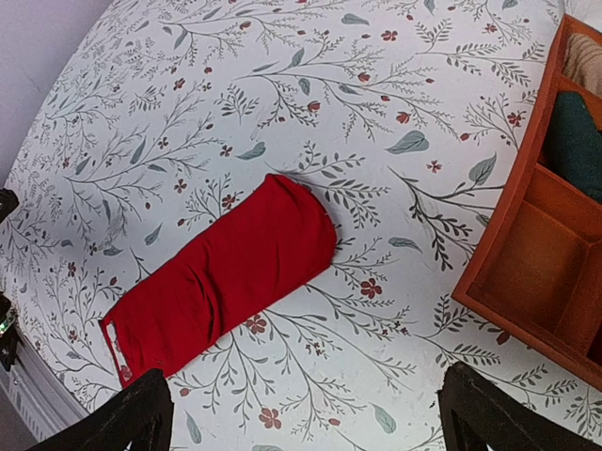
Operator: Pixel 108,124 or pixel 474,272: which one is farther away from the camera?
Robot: pixel 108,124
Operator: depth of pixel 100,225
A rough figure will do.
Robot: 31 cm
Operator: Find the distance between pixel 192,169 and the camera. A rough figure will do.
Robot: 29 cm
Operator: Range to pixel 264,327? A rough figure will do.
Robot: 23 cm
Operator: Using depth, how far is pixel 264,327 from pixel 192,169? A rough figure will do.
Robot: 16 cm
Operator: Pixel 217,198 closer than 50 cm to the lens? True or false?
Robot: true
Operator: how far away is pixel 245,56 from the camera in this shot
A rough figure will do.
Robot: 31 cm
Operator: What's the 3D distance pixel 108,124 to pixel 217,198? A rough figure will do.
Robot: 22 cm
